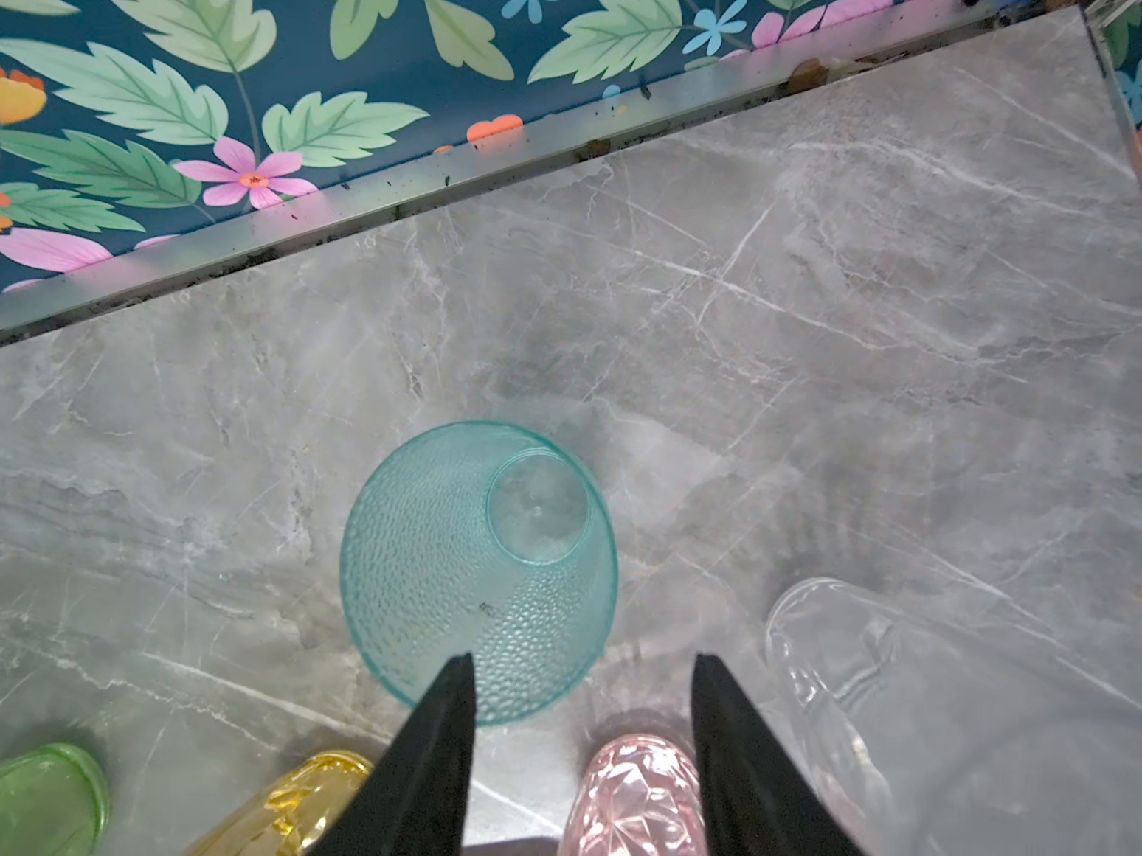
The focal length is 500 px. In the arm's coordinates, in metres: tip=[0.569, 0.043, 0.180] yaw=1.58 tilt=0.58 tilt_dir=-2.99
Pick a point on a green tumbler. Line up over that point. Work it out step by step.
Green tumbler: pixel (32, 808)
Spot straight below the gripper: (600, 541)
Gap right in the image ≈ -0.261 m
Gap up in the image ≈ -0.111 m
Image right, in the arm's axes = (cos(yaw), sin(yaw)) = (cos(1.58), sin(1.58)) = (-0.009, 1.000)
Image up, in the arm's axes = (-sin(yaw), cos(yaw)) = (-1.000, -0.009)
Move = gap right · image right + gap up · image up = -0.261 · (-0.009, 1.000) + (-0.111) · (-1.000, -0.009) = (0.113, -0.260) m
Target = tip + move = (0.569, 0.043) + (0.113, -0.260) = (0.682, -0.217) m
Length of the move = √(0.113² + (-0.260)²) = 0.283 m
Lined up already (within 0.02 m)? 0.283 ≥ 0.02, so no
